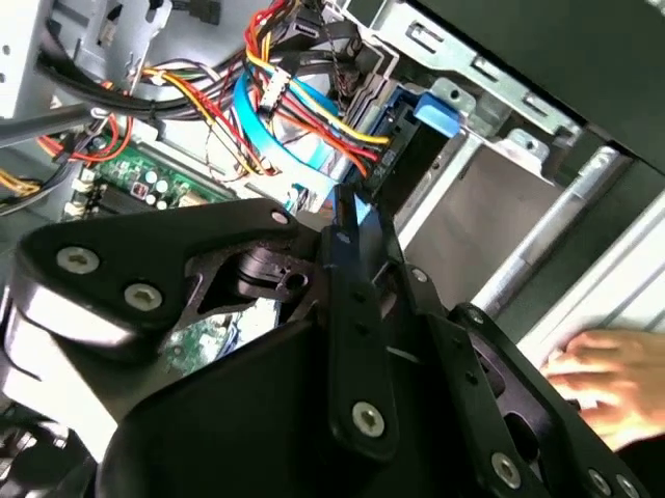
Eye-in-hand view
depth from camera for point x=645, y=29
The depth is 127 millimetres.
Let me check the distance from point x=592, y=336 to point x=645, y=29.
I get 325 millimetres.
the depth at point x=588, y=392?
Estimated at 362 millimetres.
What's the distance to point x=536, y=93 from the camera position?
The camera is 139 millimetres from point x=536, y=93.
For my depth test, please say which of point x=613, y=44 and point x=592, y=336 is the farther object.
I think point x=592, y=336.
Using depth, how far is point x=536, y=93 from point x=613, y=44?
25 millimetres
